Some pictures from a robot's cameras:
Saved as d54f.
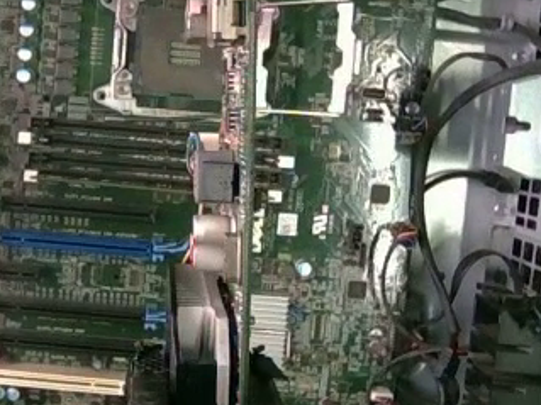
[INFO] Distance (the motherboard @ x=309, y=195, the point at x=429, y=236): 8.0 centimetres.
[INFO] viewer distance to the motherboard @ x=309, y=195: 40.0 centimetres.
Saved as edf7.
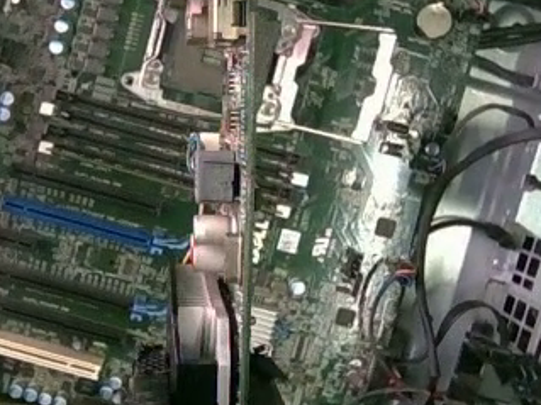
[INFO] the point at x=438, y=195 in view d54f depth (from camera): 42.0 centimetres.
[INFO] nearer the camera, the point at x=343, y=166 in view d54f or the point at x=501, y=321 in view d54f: The point at x=501, y=321 in view d54f.
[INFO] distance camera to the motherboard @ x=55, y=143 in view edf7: 37.3 centimetres.
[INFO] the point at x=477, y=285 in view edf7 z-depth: 43.5 centimetres.
